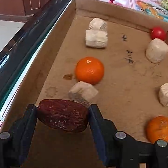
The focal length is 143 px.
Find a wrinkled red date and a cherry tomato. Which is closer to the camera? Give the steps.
Wrinkled red date: pixel (63, 115), depth ≈ 10.5 cm
Cherry tomato: pixel (158, 33), depth ≈ 21.5 cm
Comparison: 10.5 < 21.5
Closer: wrinkled red date
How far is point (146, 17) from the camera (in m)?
0.23
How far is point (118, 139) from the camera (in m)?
0.07
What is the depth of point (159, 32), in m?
0.21
